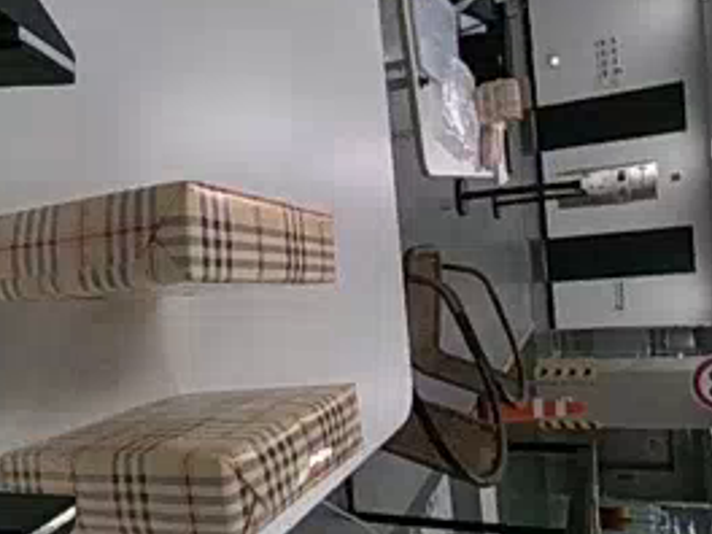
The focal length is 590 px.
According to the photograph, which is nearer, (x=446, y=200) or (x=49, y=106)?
(x=49, y=106)

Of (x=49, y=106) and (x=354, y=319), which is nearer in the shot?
(x=49, y=106)

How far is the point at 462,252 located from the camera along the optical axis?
4.701 metres

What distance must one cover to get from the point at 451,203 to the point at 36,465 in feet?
14.462

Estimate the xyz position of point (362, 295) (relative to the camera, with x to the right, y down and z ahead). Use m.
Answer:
(0.006, 0.027, 0.561)

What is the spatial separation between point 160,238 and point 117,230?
0.055ft

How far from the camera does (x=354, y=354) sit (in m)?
0.534

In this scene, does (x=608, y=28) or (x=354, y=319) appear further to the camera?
(x=608, y=28)

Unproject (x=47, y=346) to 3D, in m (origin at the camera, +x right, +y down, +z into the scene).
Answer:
(-0.129, 0.033, 0.242)

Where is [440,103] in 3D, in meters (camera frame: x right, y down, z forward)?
(0.185, -0.355, 1.289)

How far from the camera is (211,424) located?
21.6 cm

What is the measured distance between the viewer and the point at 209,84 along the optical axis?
1.212 ft

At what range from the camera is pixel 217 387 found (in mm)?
346

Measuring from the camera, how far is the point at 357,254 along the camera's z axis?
0.561 m

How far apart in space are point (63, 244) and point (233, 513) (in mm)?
103

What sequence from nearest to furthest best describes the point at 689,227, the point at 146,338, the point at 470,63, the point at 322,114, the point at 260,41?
the point at 146,338 < the point at 260,41 < the point at 322,114 < the point at 470,63 < the point at 689,227

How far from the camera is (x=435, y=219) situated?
4021 millimetres

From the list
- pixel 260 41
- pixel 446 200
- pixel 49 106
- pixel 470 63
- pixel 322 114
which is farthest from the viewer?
pixel 446 200

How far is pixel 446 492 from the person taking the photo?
3.623 metres

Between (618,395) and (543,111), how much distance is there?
480.2 cm

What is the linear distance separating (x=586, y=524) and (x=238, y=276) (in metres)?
1.431

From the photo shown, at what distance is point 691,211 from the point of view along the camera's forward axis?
9073mm

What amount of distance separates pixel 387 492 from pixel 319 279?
8.845 feet
